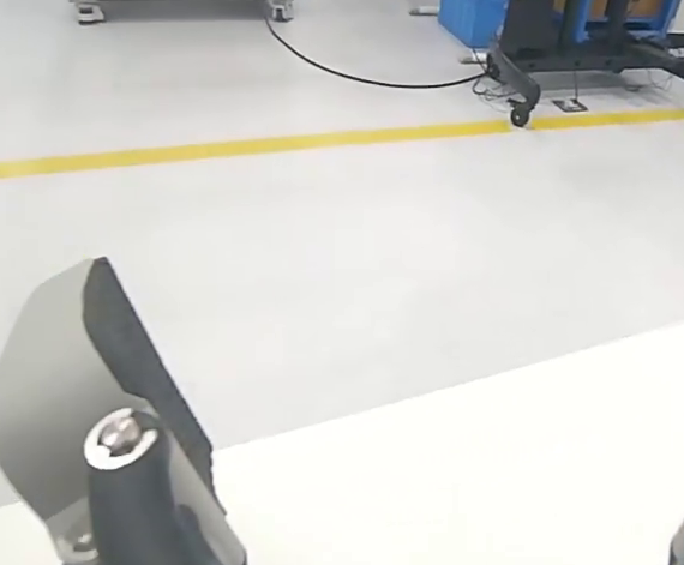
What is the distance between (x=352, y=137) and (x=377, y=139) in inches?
3.34

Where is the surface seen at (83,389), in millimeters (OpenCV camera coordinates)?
(-38, 16, 94)

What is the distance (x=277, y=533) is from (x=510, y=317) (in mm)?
1084

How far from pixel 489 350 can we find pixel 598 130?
132.5cm

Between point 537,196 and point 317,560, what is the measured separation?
1.586 metres

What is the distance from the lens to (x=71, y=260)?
1.435 metres

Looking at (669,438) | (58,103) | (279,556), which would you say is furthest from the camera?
(58,103)

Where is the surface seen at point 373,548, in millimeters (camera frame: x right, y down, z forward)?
(16, 135, 292)

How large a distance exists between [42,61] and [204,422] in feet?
5.985

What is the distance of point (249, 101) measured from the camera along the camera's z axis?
7.019 ft

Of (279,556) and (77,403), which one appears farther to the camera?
(279,556)

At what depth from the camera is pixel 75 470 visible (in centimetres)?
9.2

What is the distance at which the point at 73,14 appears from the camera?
270.1 cm

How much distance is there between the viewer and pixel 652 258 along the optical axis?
1.471 meters

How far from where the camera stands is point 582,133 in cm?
204.8

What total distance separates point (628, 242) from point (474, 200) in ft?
1.516

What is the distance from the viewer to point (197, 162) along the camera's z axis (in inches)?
70.91

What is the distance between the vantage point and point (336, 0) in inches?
125.61

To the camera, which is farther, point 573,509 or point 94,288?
point 573,509

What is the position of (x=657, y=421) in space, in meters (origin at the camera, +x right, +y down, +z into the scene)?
(0.209, 0.094, 0.354)

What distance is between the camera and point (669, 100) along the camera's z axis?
2.349 metres

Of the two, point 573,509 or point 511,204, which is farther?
point 511,204

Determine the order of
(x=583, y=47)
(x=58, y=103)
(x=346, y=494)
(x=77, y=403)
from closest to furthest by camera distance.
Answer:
1. (x=77, y=403)
2. (x=346, y=494)
3. (x=58, y=103)
4. (x=583, y=47)
